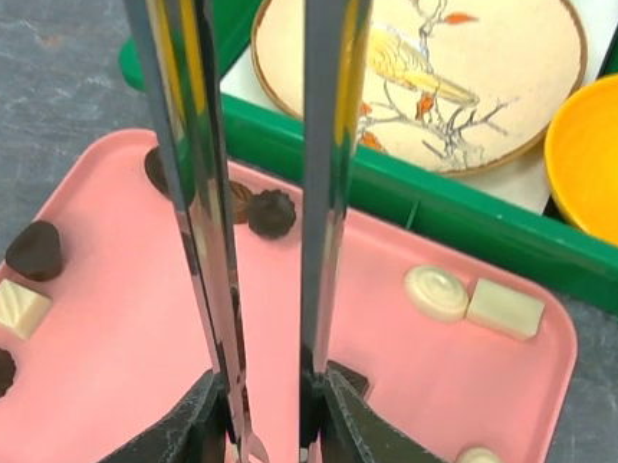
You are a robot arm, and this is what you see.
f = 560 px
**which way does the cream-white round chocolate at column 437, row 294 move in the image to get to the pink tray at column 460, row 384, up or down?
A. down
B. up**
A

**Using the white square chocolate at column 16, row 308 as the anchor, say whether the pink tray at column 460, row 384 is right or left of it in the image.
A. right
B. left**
A

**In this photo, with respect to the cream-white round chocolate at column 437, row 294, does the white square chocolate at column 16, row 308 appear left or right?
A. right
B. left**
B

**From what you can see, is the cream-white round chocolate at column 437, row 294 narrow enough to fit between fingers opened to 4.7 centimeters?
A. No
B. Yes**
B

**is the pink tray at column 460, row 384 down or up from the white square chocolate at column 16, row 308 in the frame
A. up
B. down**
B

